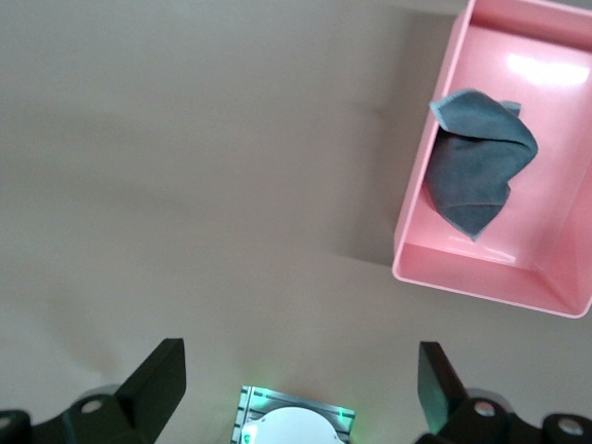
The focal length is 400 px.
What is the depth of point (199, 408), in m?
0.680
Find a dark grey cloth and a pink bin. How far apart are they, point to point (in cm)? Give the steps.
Dark grey cloth: pixel (483, 146), depth ~ 44.5 cm
Pink bin: pixel (579, 69), depth ~ 48.2 cm
Gap across the image ~ 16.6 cm
Depth gap = 48.2 - 44.5 = 3.7 cm
Distance = sqrt(gap across the image**2 + depth gap**2) = sqrt(16.6**2 + 3.7**2) = 17.0 cm
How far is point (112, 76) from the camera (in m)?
0.519
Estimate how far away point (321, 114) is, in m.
0.518
